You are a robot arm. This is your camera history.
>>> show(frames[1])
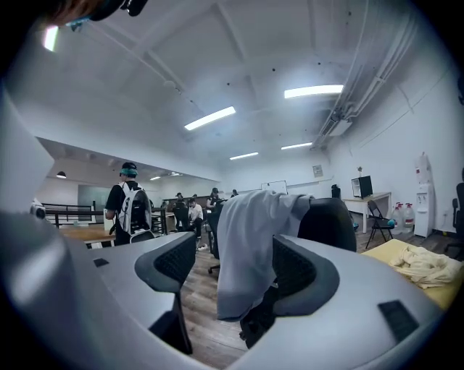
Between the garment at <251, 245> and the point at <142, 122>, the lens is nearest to the garment at <251, 245>.
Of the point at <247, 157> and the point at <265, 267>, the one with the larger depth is the point at <247, 157>.
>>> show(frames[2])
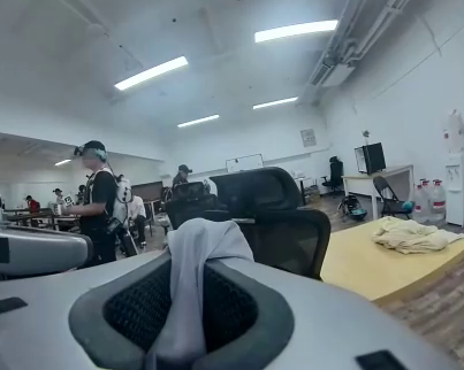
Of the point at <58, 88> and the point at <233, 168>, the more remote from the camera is the point at <233, 168>.
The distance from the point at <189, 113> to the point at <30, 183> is 540 centimetres.
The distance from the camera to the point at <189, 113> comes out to 531 centimetres.
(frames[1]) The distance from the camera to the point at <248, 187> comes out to 532 centimetres.
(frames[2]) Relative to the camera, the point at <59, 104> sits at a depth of 219 centimetres.
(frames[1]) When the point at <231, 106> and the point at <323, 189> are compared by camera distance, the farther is the point at <323, 189>.
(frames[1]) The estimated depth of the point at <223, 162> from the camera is 595 centimetres.
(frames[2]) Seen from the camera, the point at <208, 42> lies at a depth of 268 centimetres.
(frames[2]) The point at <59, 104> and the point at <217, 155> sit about 460 centimetres from each other.
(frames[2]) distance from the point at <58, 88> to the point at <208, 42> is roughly 329 centimetres
